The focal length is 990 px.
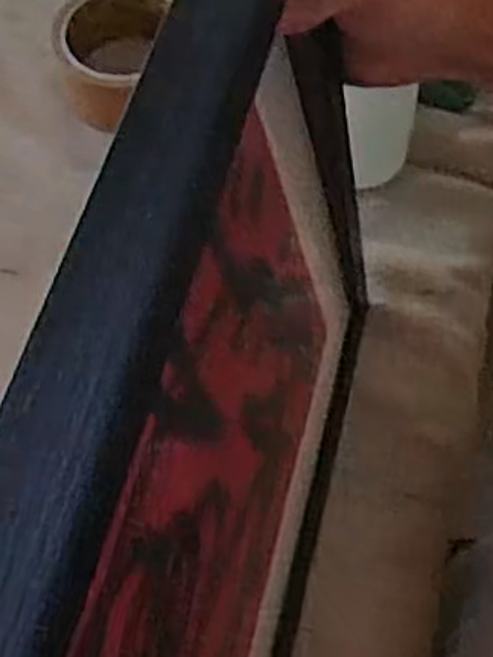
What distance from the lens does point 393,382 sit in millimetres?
570

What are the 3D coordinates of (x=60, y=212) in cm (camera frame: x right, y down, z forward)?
(-11.7, -7.3, 62.2)

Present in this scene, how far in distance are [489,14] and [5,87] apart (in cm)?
40.3

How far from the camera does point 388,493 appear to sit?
21.12 inches

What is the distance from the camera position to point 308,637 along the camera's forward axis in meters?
0.51

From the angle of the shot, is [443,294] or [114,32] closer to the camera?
[443,294]

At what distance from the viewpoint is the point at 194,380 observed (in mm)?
357

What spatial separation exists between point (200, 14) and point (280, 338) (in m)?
0.16

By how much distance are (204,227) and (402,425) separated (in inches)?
9.79

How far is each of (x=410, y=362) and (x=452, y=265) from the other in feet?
0.23

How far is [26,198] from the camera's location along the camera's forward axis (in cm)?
62.6

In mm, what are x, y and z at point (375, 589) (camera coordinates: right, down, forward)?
(67, 133, 527)

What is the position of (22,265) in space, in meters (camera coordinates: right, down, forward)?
(-0.136, -0.039, 0.607)

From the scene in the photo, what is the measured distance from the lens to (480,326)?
58.8 centimetres

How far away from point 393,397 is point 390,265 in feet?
0.27

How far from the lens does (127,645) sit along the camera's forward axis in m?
0.34

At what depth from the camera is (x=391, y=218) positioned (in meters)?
0.61

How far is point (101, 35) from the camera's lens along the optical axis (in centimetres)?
65.7

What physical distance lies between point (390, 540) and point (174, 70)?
294 mm
